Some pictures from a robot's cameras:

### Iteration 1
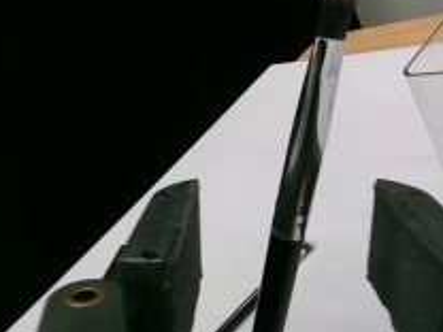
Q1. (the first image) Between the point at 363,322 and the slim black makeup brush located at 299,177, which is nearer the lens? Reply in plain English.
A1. That's the slim black makeup brush located at 299,177.


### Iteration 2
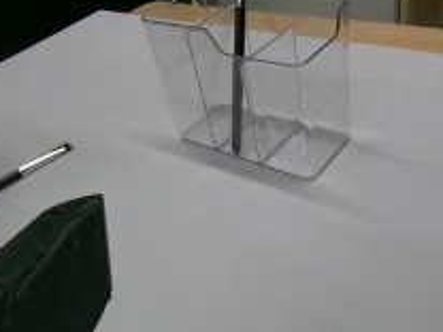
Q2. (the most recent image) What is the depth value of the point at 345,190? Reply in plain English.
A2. Approximately 295 millimetres.

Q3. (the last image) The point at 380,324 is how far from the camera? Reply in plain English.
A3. 216 millimetres or so.


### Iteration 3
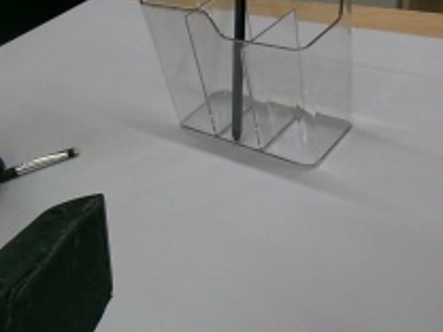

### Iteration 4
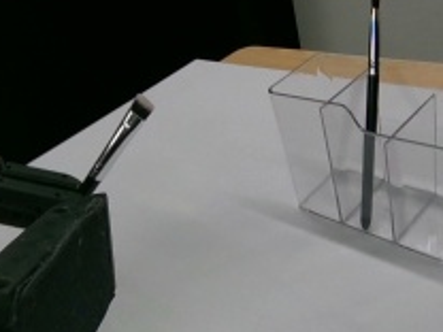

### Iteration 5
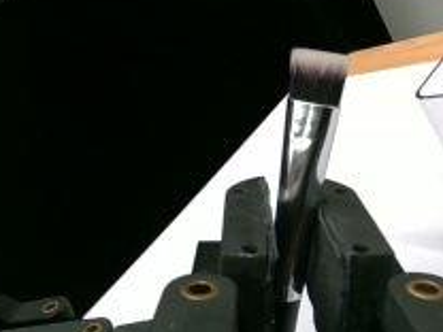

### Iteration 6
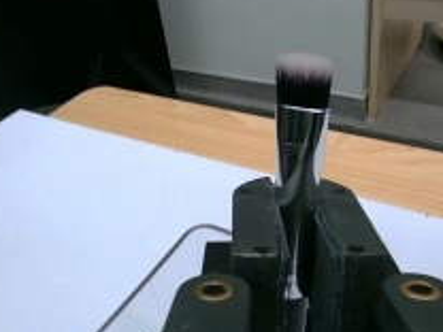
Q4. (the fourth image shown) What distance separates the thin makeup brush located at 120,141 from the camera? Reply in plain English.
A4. It's 228 millimetres away.

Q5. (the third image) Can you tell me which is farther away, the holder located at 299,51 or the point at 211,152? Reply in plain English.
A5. the point at 211,152

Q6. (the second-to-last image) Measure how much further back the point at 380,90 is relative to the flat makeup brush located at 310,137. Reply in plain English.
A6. Just about 388 millimetres.

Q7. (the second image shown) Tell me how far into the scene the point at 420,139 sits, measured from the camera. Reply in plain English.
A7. Roughly 319 millimetres from the viewpoint.

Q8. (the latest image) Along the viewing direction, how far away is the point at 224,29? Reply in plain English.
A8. 1518 millimetres, roughly.

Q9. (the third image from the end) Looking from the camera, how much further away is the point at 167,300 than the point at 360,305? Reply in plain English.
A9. Around 48 millimetres, I think.

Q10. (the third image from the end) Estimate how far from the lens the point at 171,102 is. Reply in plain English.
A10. Around 587 millimetres.

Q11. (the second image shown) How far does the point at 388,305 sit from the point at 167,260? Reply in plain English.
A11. Approximately 129 millimetres.

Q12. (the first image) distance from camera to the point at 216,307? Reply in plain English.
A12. Around 321 millimetres.

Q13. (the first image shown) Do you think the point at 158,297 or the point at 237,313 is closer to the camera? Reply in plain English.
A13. The point at 158,297, it seems.

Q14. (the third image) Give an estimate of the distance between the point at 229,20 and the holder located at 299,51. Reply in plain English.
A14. Approximately 89 millimetres.

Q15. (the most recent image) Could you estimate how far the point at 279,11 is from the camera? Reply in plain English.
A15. Depth: 1392 millimetres.

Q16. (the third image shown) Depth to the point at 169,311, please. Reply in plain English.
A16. It's roughly 241 millimetres from the lens.

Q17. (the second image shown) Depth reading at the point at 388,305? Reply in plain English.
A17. Somewhere near 223 millimetres.

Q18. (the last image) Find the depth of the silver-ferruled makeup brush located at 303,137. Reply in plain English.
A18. I'd estimate 88 millimetres.

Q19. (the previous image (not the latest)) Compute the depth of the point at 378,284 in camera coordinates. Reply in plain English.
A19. Approximately 74 millimetres.

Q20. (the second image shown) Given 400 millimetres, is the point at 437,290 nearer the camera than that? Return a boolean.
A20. True

